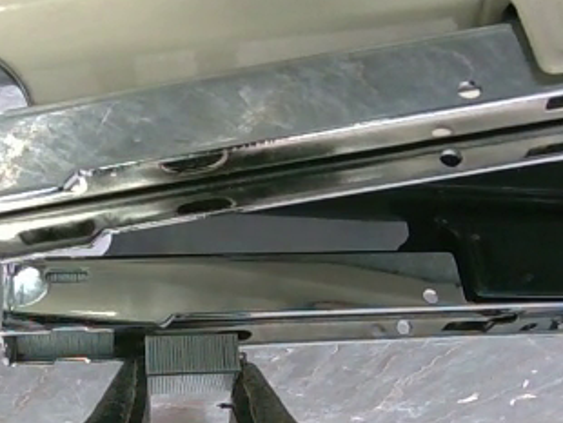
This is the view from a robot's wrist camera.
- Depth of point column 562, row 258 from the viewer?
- 0.16 meters.
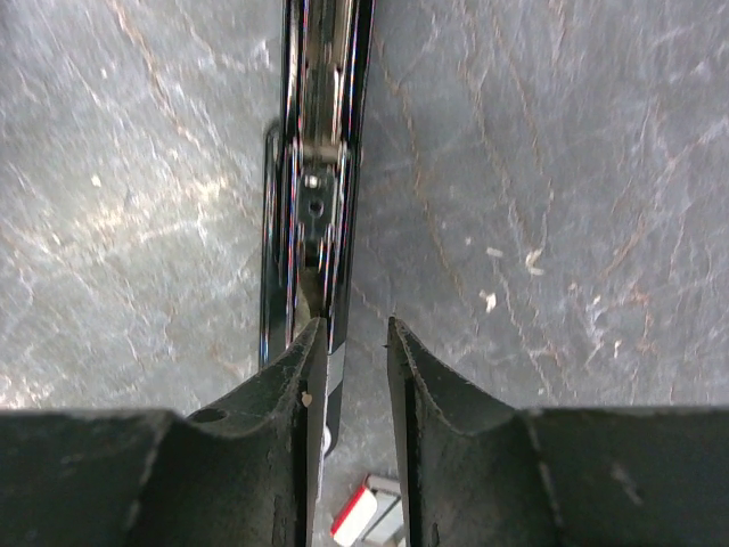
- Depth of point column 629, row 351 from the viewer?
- 0.22 meters.
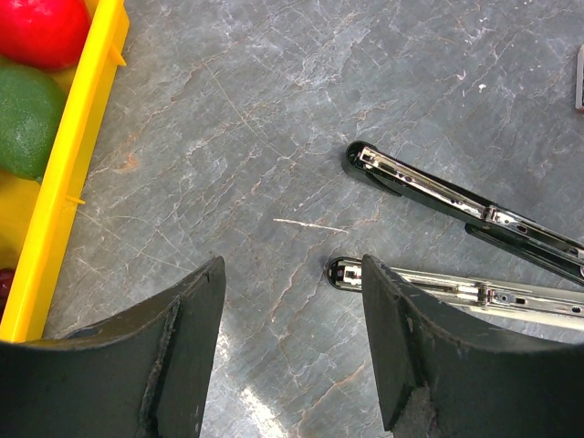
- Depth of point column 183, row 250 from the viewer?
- 0.30 meters.
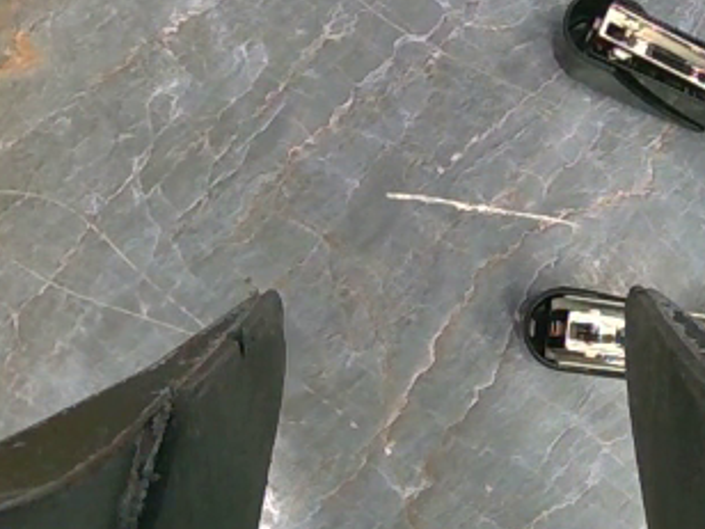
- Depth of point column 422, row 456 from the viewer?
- 0.31 meters.
